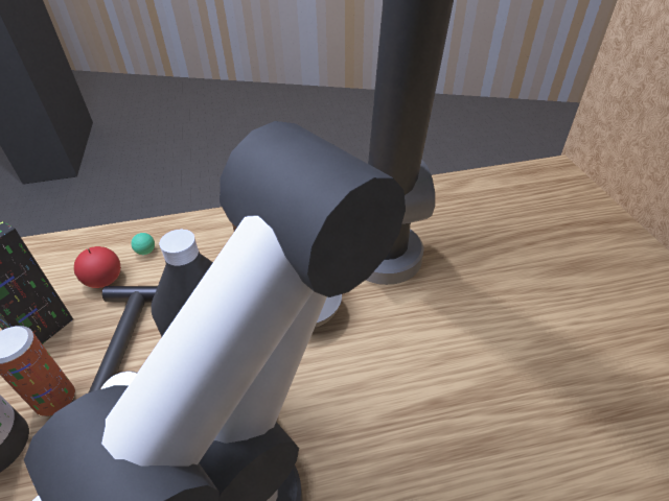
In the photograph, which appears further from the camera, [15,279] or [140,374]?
[15,279]

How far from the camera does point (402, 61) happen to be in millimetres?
528

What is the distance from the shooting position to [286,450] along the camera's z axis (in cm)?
41.3

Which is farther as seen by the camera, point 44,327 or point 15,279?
point 44,327

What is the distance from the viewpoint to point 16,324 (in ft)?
2.169

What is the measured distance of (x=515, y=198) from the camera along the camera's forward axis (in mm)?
948

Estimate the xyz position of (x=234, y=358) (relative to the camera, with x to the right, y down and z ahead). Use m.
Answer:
(-0.065, 0.071, 0.307)

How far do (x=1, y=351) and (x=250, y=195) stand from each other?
0.425 m

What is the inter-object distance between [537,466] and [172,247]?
1.621 ft

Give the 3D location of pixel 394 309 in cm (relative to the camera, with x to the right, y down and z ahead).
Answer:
(9.5, 9.4, 74.7)

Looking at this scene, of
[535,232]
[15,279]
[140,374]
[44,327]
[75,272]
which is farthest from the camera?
[535,232]

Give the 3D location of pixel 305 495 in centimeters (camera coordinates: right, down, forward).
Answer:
(-3.4, 28.6, 54.9)

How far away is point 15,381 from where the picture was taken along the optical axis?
56.2 cm

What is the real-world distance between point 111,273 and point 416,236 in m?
0.513

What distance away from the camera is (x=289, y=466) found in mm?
434

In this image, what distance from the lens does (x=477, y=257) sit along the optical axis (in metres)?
0.829

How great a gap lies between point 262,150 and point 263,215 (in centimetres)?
4.7

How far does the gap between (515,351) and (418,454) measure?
0.720ft

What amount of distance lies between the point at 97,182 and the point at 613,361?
2.463 meters

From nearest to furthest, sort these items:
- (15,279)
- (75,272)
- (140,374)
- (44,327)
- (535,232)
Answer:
1. (140,374)
2. (15,279)
3. (44,327)
4. (75,272)
5. (535,232)

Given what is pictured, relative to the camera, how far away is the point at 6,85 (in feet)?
6.919

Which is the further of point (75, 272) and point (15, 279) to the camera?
point (75, 272)

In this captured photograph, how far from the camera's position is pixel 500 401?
2.069ft
